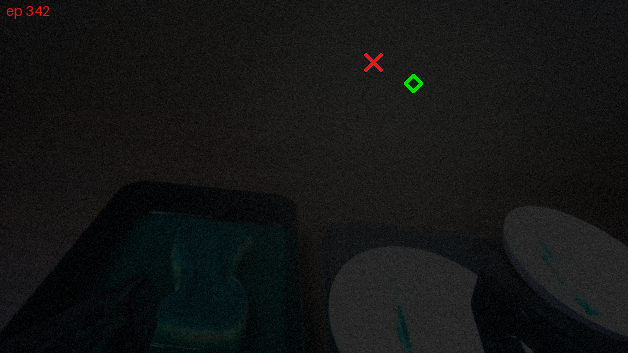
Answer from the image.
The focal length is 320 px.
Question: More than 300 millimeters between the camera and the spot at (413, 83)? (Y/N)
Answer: Y

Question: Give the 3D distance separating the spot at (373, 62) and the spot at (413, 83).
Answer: 86 millimeters

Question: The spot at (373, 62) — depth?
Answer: 551 millimeters

